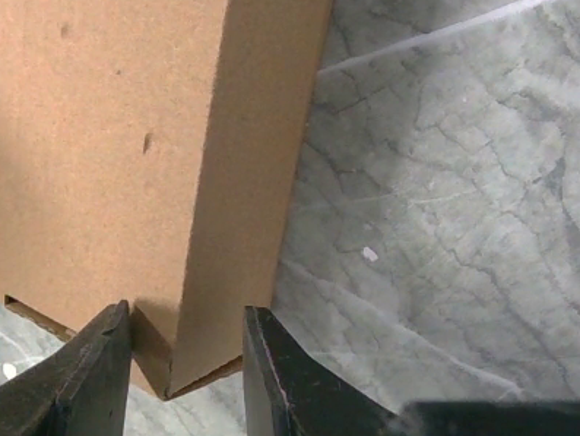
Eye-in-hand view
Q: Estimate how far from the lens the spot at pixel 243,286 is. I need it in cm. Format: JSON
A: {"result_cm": 15.8}
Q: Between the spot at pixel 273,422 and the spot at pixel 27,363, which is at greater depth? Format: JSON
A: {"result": "spot at pixel 27,363"}
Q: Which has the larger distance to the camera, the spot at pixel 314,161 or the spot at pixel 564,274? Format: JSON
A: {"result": "spot at pixel 314,161"}
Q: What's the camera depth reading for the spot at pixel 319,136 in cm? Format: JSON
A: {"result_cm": 17.1}
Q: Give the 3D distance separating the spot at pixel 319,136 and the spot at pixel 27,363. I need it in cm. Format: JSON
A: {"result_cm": 16.8}
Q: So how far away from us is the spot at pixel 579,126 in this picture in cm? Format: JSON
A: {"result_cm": 13.9}
